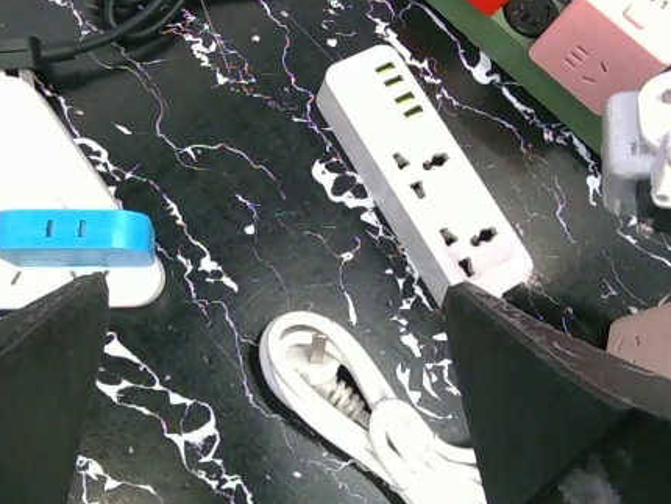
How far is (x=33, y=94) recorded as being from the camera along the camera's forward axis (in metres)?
0.291

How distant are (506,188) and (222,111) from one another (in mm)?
181

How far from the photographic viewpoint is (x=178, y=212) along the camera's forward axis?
34.0cm

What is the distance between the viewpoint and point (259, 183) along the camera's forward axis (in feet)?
1.159

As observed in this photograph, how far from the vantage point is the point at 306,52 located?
38.0 cm

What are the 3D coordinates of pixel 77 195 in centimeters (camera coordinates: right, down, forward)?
(-12.7, -2.8, 28.9)

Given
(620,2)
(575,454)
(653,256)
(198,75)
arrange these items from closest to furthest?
(575,454) → (620,2) → (198,75) → (653,256)

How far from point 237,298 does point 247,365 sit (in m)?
0.037

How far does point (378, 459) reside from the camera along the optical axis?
0.295m

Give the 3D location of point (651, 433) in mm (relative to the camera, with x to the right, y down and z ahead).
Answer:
(35, 20, 72)

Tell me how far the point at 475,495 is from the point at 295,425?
94mm

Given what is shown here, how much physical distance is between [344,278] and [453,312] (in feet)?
0.663

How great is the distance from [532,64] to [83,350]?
0.340 meters

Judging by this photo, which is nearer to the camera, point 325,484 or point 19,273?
point 19,273

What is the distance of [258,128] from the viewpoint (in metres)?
0.361

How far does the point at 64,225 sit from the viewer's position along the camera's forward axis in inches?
9.28

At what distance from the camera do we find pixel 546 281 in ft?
1.226

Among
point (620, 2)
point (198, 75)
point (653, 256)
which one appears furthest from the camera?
point (653, 256)

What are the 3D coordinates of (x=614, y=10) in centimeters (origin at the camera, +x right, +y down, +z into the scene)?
(14.4, -12.6, 31.8)

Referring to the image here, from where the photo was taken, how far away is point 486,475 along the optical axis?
0.126m

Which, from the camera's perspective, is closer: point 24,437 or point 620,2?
point 24,437

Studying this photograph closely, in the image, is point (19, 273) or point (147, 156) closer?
point (19, 273)

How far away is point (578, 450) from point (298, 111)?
307 millimetres
